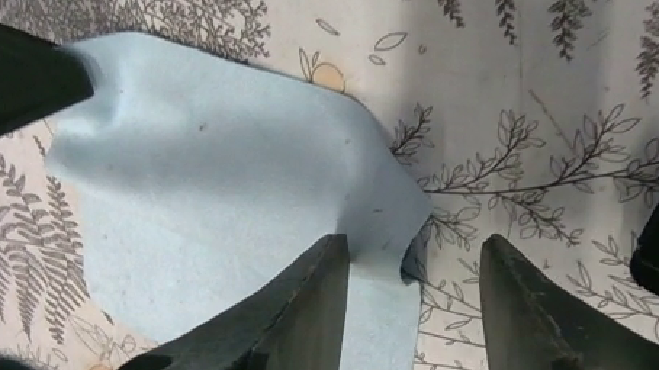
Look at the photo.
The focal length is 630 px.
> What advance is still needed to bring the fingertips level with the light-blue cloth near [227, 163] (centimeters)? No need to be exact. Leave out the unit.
4
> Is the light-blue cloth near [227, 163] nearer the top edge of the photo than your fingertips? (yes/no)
Yes.
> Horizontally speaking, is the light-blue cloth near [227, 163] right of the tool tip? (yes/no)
No.
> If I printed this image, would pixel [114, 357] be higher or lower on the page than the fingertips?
Lower.
